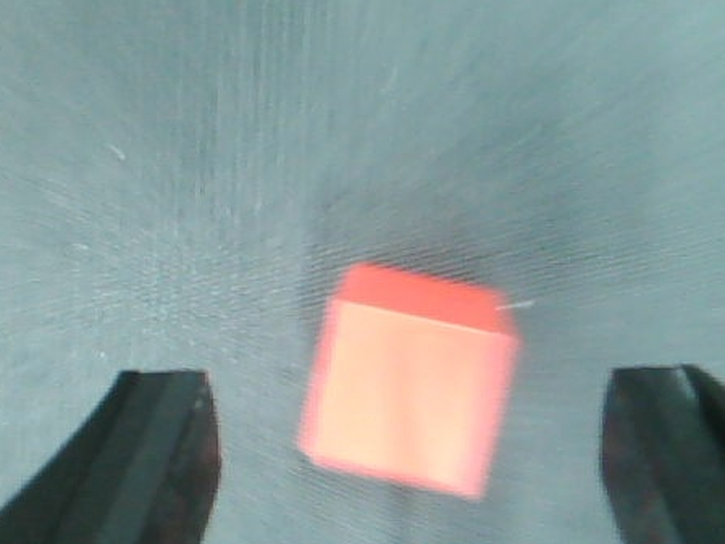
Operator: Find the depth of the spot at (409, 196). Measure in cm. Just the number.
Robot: 18.7
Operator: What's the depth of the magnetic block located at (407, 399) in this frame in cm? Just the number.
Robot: 16.1
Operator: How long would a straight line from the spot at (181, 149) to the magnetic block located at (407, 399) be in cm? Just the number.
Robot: 8.1
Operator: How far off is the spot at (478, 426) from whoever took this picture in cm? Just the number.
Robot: 16.3
